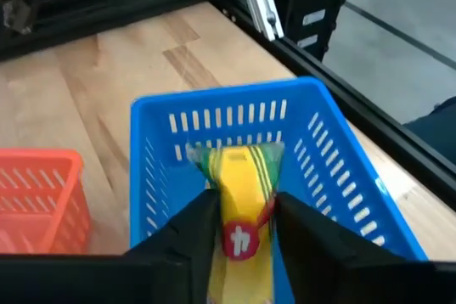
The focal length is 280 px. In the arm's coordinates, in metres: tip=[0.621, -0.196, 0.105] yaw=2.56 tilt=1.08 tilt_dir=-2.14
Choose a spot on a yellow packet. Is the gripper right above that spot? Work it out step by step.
Yellow packet: pixel (240, 182)
Where the gripper would land: (243, 201)
Error right in the image ≈ -0.001 m
Error up in the image ≈ -0.003 m
Image right, in the arm's axes = (cos(yaw), sin(yaw)) = (cos(2.56), sin(2.56)) = (-0.836, 0.549)
Image up, in the arm's axes = (-sin(yaw), cos(yaw)) = (-0.549, -0.836)
Move = error right * image right + error up * image up = -0.001 * (-0.836, 0.549) + (-0.003) * (-0.549, -0.836) = (0.002, 0.002) m
Target = tip + move = (0.621, -0.196) + (0.002, 0.002) = (0.623, -0.194) m
Length of the move = sqrt(0.002^2 + 0.002^2) = 0.003 m
Lined up (within 0.02 m)? 0.003 < 0.02, so yes
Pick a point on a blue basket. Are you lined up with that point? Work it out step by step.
Blue basket: pixel (343, 202)
Where the gripper would land: (243, 201)
Error right in the image ≈ 0.054 m
Error up in the image ≈ 0.018 m
Image right, in the arm's axes = (cos(yaw), sin(yaw)) = (cos(2.56), sin(2.56)) = (-0.836, 0.549)
Image up, in the arm's axes = (-sin(yaw), cos(yaw)) = (-0.549, -0.836)
Move = error right * image right + error up * image up = 0.054 * (-0.836, 0.549) + 0.018 * (-0.549, -0.836) = (-0.055, 0.015) m
Target = tip + move = (0.621, -0.196) + (-0.055, 0.015) = (0.566, -0.181) m
Length of the move = sqrt((-0.055)^2 + 0.015^2) = 0.057 m
Lined up (within 0.02 m)? 0.057 >= 0.02, so no
